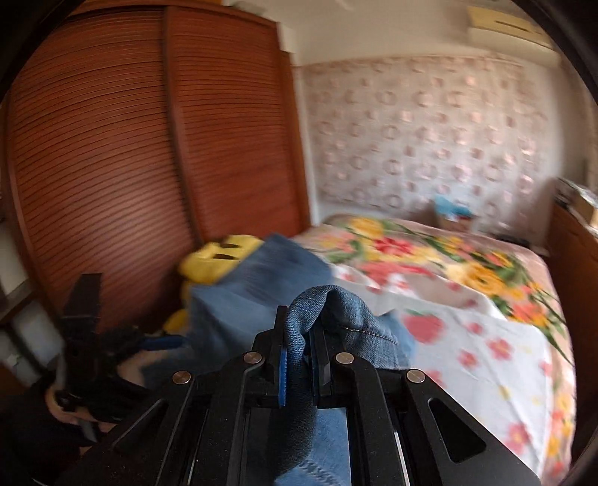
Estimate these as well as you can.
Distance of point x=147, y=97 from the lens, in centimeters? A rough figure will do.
61 cm
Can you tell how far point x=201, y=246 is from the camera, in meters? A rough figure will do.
0.97 m
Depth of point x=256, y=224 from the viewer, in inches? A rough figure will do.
48 in
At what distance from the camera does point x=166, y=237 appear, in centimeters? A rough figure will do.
84 cm
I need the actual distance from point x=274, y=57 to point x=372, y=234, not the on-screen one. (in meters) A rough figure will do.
1.21 m
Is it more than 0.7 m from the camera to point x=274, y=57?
yes
